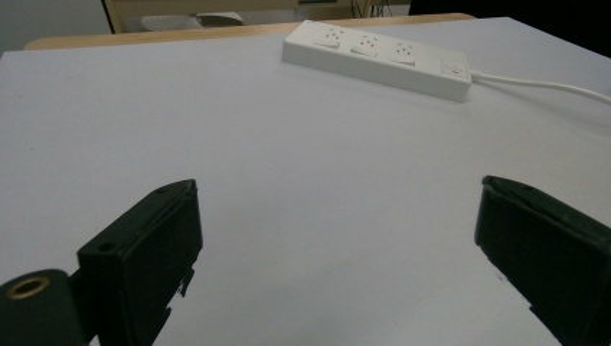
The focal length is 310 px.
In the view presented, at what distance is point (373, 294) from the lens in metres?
0.17

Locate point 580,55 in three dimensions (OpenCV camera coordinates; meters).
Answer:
(0.437, -0.188, 0.496)

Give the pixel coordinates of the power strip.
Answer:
(378,58)

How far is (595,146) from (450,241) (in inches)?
8.86

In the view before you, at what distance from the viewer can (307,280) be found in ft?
0.57

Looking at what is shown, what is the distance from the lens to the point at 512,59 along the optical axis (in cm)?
45.4

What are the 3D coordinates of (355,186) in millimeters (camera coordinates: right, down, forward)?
(37, 10, 232)

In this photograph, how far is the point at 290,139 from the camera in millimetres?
268

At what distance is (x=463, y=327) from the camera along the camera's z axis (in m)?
0.16

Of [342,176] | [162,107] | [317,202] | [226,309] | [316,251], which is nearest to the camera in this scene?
[226,309]

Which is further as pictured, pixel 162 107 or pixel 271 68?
pixel 271 68

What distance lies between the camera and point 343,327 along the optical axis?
0.16m

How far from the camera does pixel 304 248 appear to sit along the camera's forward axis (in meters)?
0.19

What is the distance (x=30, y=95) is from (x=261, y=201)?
242mm

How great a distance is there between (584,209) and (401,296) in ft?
0.58

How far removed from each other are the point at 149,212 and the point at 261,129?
0.683 ft

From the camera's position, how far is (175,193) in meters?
0.08

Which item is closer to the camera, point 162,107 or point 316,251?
point 316,251
